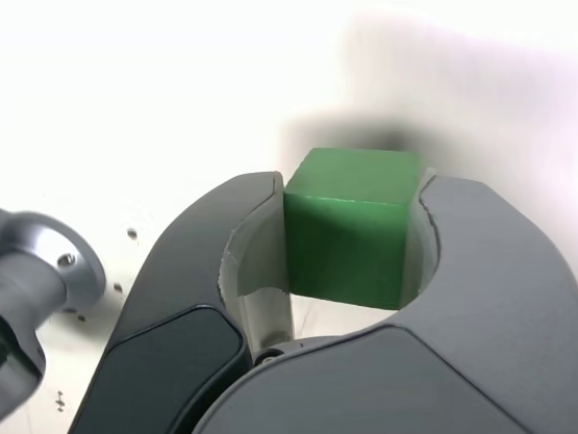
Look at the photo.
Is the green cube @ 352,225 more than 6 centimeters from where the picture was taken? Write 1 for yes and 0 for no. 1
Find the real distance, not the image one, between the point at 371,316 and the point at 447,79. No need to be exact. 18 centimeters or so.
Tell me how far into the scene the point at 53,430 sits, measured from the camera. No need to be exact. 53 centimeters.
Give me the depth of the point at 293,113. No need to be exact. 24 centimeters, roughly.
